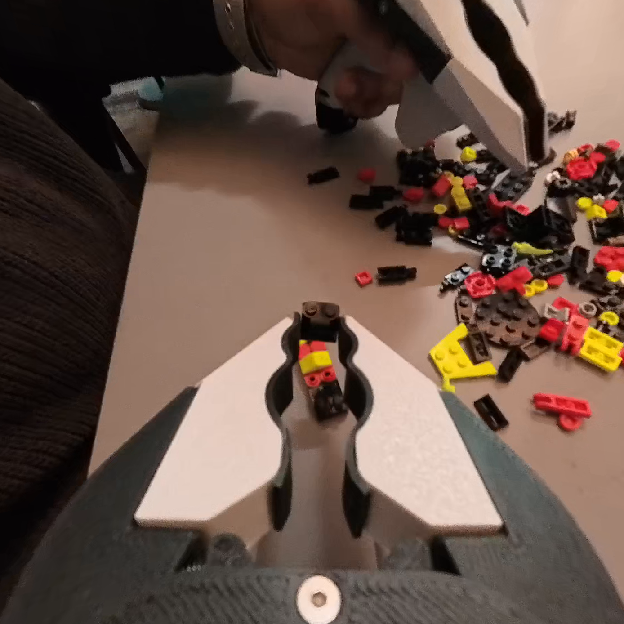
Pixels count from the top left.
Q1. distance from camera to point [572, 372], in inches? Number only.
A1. 6.7

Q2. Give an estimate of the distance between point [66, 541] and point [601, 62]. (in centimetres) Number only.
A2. 41.3

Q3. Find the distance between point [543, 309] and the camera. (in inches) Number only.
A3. 7.2

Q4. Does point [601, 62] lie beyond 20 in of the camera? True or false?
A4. false

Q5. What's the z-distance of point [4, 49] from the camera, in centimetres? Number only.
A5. 29.4

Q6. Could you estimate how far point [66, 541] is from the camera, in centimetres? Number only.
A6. 5.7

